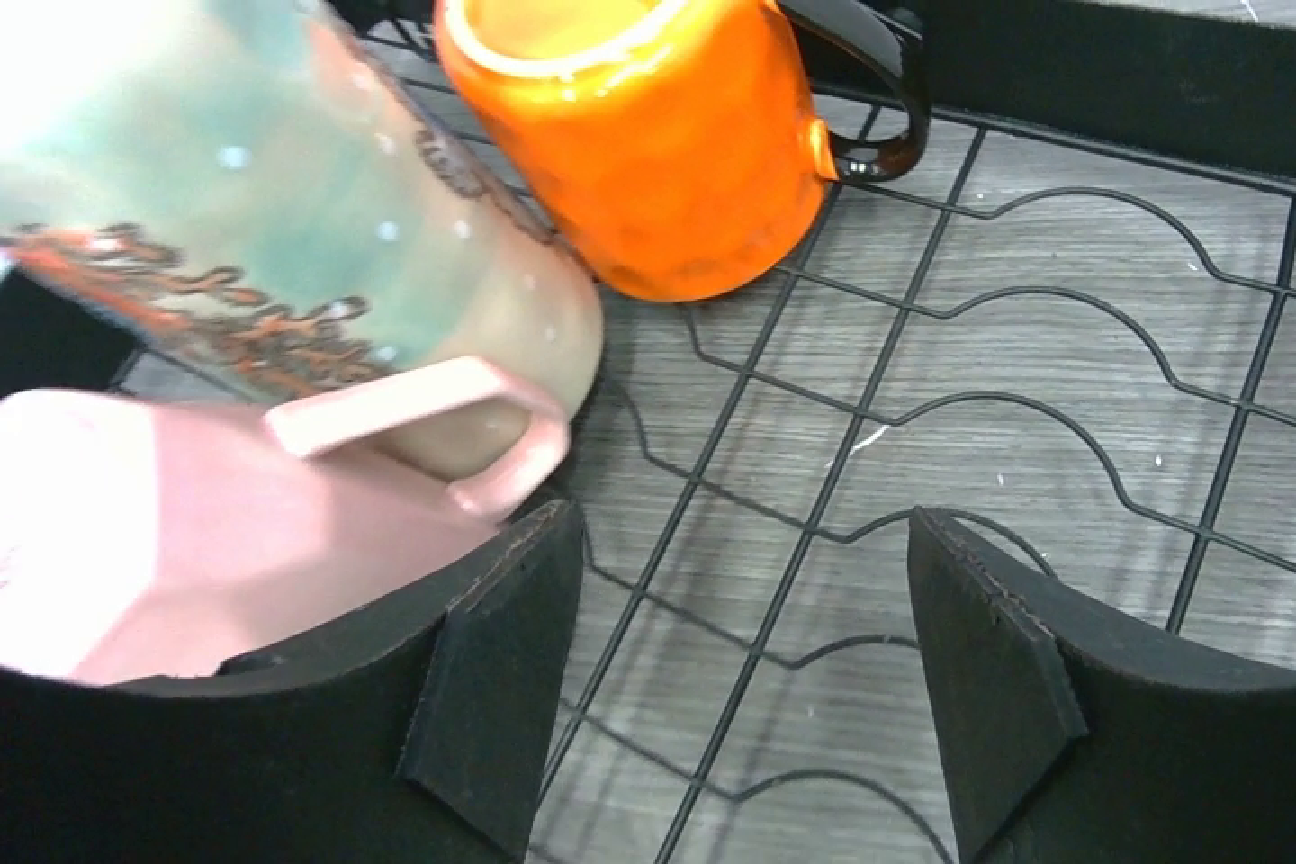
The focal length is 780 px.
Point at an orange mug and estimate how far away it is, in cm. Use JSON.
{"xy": [659, 137], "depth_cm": 18.0}
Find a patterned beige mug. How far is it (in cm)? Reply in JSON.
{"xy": [297, 200], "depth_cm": 15.0}
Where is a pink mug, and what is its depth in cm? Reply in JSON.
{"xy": [157, 540], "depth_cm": 12.3}
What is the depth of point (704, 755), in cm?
21.5
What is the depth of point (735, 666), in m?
0.225
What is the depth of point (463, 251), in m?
0.183
